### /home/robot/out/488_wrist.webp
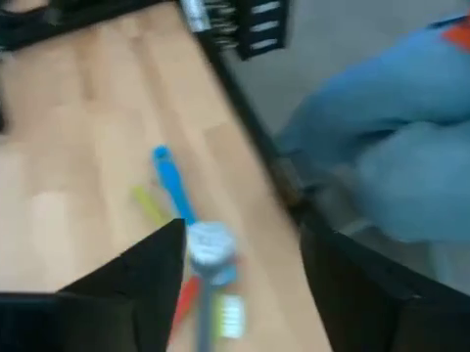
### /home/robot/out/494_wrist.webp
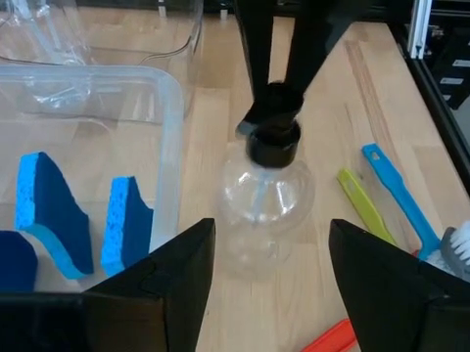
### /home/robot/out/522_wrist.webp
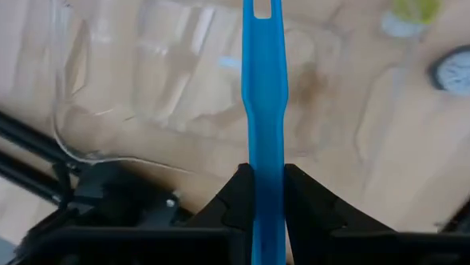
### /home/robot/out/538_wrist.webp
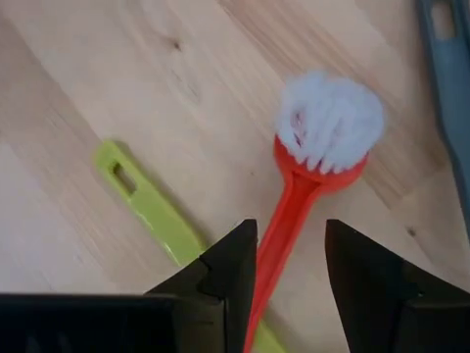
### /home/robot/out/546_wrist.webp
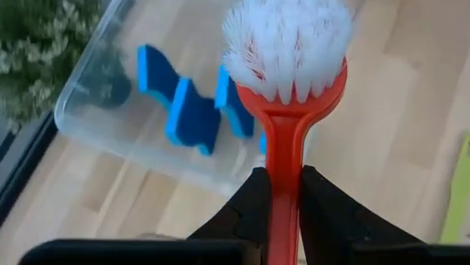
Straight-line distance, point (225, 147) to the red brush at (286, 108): 303 millimeters.
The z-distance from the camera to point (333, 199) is 77 millimeters.
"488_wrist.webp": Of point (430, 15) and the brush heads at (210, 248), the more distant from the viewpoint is point (430, 15).
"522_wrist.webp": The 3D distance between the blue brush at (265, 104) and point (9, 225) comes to 445 millimeters.
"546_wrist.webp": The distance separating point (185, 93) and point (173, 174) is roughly 133 millimeters.
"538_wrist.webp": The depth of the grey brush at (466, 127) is 119 millimeters.
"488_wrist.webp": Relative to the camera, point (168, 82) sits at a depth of 458 millimeters.
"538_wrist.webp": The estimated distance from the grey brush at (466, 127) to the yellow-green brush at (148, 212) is 151 millimeters.
